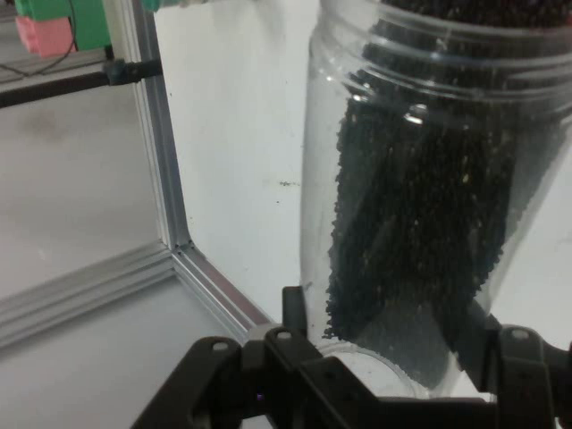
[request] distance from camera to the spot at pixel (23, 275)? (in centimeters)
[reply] 111.6cm
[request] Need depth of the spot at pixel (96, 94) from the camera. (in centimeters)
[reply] 209.1cm
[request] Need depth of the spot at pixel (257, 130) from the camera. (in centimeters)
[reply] 56.6cm
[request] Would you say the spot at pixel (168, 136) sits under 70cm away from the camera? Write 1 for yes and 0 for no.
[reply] 0
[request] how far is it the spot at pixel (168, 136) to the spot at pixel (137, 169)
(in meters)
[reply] 0.592m
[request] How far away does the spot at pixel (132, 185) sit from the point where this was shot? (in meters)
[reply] 1.443m
